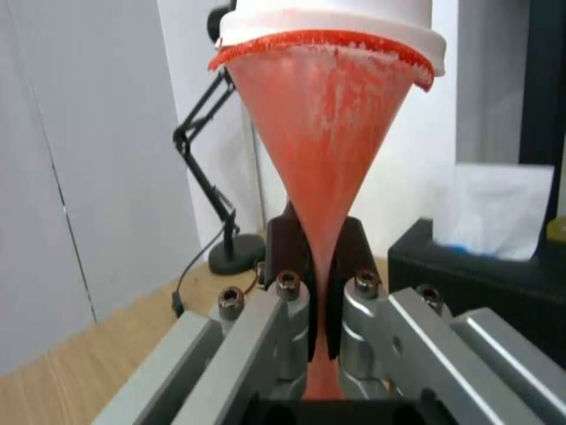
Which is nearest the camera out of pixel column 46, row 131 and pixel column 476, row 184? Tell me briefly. Pixel column 476, row 184 is nearer the lens.
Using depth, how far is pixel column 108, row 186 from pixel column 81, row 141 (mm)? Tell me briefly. They're about 124 millimeters apart.
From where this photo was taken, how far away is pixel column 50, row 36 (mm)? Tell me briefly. The camera is 776 millimeters from pixel column 50, row 36.
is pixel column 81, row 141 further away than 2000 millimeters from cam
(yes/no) no
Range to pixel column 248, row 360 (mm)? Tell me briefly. Roughly 65 millimeters.
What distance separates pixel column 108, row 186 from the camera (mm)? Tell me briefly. It's about 915 millimeters away.
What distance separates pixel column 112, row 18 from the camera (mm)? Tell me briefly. Approximately 864 millimeters.
